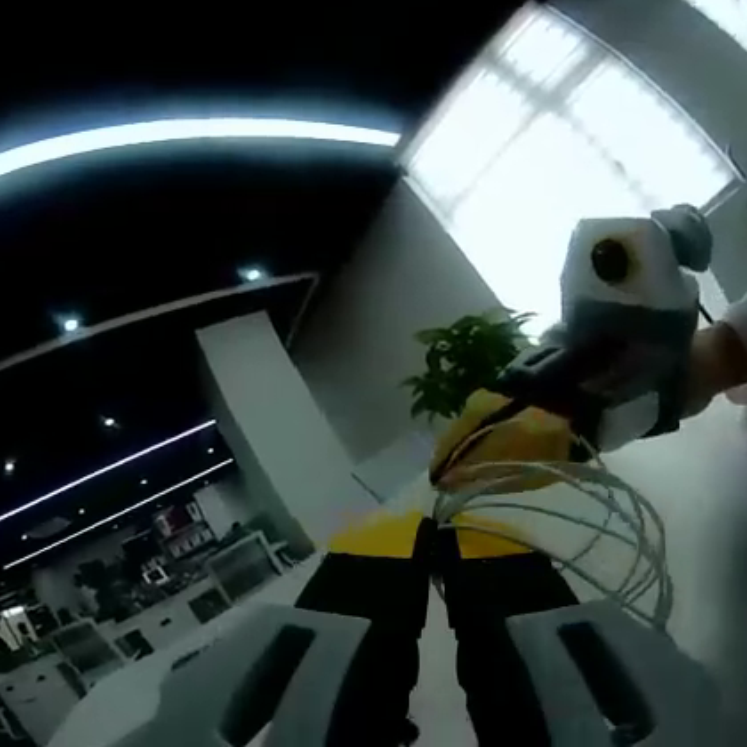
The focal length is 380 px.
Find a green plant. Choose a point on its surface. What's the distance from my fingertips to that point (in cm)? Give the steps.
Where the fingertips would meet: at (420, 488), depth: about 12.4 cm
Green plant: at (470, 351), depth: about 89.5 cm
Ahead = object depth - fingertip depth = 89.5 - 12.4 = 77.1 cm
Right of the fingertips: about 10.3 cm
Down from the fingertips: about -3.1 cm
Total distance = sqrt(ahead^2 + right^2 + down^2) = sqrt(77.1^2 + 10.3^2 + (-3.1)^2) = 77.8 cm
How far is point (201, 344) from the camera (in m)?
2.680
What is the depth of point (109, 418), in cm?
287.4
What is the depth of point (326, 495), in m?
2.652
